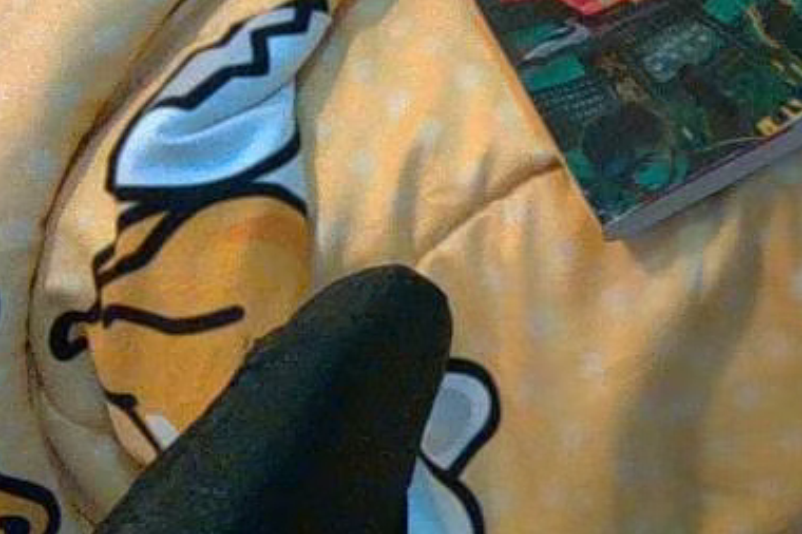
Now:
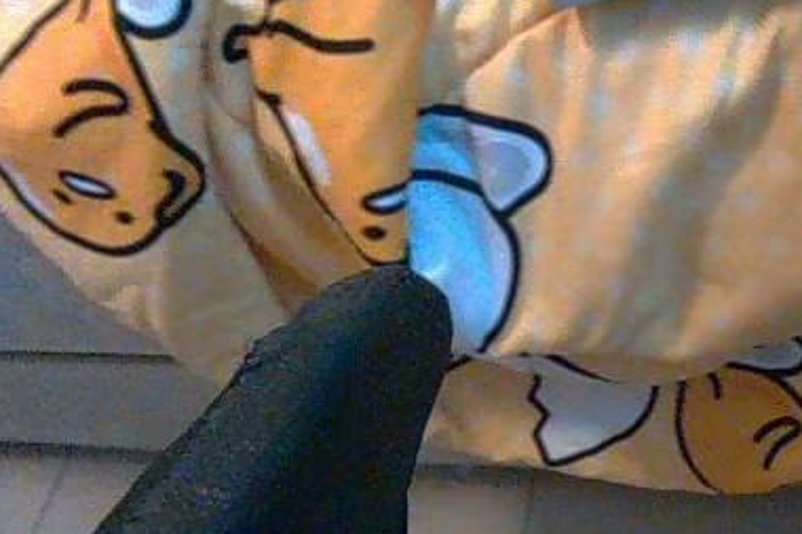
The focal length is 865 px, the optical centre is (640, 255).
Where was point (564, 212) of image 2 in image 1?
[525, 456]
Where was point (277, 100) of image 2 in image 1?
[131, 401]
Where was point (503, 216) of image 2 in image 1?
[451, 475]
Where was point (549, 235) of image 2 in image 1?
[512, 487]
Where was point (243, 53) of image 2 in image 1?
[81, 344]
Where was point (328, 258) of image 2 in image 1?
out of view
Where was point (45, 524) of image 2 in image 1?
out of view
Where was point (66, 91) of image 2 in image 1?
out of view
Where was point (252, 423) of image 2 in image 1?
on the gripper
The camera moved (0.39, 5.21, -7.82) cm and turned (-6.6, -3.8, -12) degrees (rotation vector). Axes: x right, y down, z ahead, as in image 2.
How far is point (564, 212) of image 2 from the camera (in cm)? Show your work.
Match in image 1: (525, 456)
Lens distortion: small
Corrected for the turn = (525, 456) rotated by (6.6, 3.8, 12) degrees = (556, 331)
Disparity in y = 331 − 212 = 119 px
Pixels from centre = 331 − 255 = 76 px
Depth = (focal length × move down − pixels from centre × move ahead) / disparity = (865 × 5.21 − 76 × (-7.82)) / 119 = (4506.65 − (-594.32)) / 119 = 5100.97 / 119 = 42.9 cm
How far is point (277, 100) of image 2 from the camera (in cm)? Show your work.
Match in image 1: (131, 401)
Lens distortion: small
Corrected for the turn = (131, 401) rotated by (6.6, 3.8, 12) degrees = (200, 199)
Disparity in y = 199 − 100 = 99 px
Pixels from centre = 199 − 255 = -56 px
Depth = (focal length × move down − pixels from centre × move ahead) / disparity = (865 × 5.21 − (-56) × (-7.82)) / 99 = (4506.65 − 437.92) / 99 = 4068.73 / 99 = 41.1 cm
